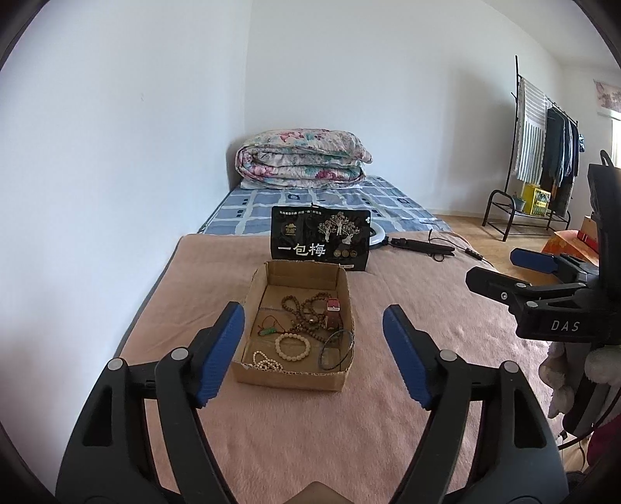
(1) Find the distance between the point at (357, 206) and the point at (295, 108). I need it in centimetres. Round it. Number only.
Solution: 94
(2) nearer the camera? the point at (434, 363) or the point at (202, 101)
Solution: point at (434, 363)
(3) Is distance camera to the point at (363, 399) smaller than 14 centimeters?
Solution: no
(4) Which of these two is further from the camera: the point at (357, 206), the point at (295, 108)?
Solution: point at (295, 108)
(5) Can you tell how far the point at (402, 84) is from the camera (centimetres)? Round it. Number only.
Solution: 144
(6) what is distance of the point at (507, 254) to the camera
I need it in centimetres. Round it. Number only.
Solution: 135
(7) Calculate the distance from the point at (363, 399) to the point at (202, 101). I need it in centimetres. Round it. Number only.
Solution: 99
